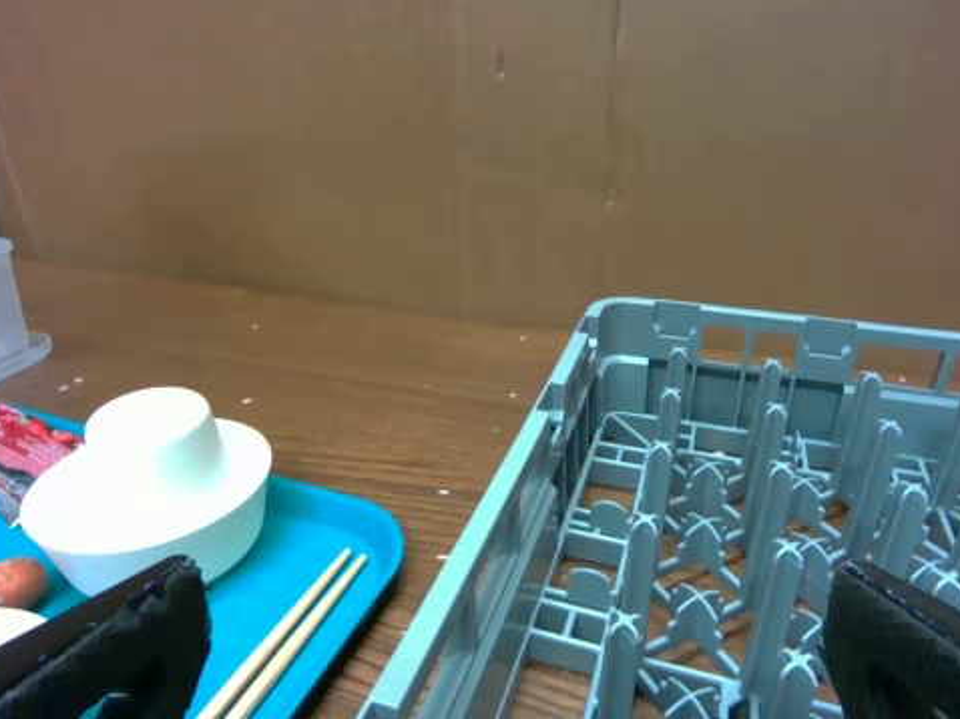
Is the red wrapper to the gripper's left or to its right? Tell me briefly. Easy: left.
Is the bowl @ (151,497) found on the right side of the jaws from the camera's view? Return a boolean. False
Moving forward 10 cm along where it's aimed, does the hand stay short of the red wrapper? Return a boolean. True
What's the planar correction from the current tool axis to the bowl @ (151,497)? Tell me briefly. Go 18.0 cm left and 12.5 cm down.
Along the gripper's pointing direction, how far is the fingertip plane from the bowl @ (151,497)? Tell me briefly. Close to 18.8 cm.
